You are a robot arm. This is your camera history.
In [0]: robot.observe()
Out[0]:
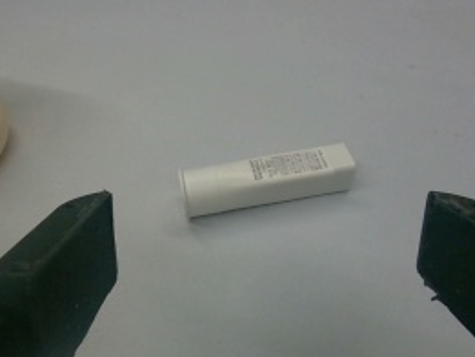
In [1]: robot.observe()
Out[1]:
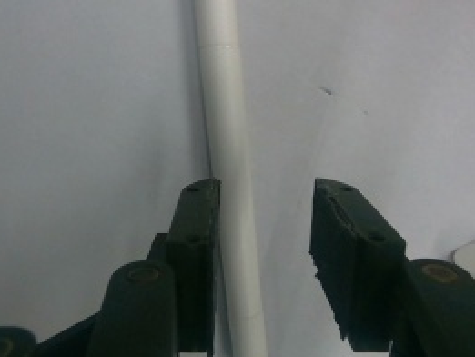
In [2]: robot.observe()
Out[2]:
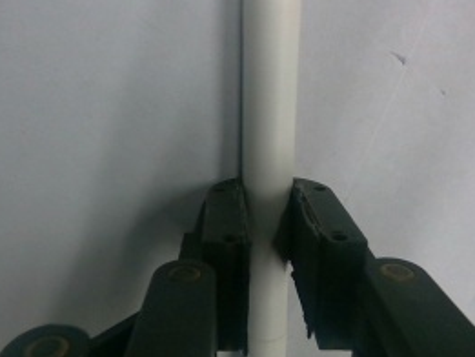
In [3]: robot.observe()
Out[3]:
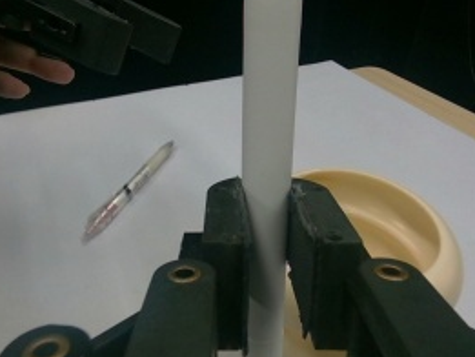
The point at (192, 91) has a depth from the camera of 51.8 centimeters.
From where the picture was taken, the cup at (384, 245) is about 21.8 centimeters away.
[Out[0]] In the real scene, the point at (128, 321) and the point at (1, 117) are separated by 15.6 centimeters, point to point.
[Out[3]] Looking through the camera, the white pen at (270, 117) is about 8.0 centimeters away.
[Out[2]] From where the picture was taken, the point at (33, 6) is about 8.2 centimeters away.
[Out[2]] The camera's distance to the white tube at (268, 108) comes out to 8.4 centimeters.
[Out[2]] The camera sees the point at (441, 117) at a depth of 11.8 centimeters.
